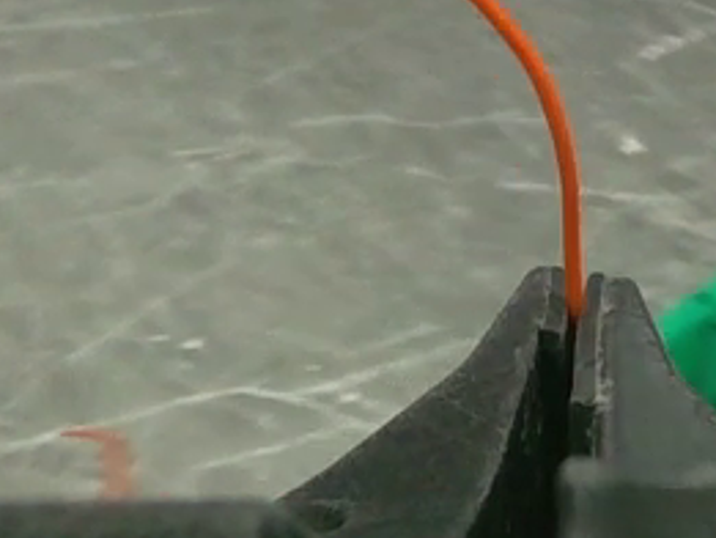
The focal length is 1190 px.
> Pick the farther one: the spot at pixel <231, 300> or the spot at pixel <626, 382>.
the spot at pixel <231, 300>
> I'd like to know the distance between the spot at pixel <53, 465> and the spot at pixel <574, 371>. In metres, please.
roughly 0.39 m
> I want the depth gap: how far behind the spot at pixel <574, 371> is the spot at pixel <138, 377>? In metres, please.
roughly 0.39 m
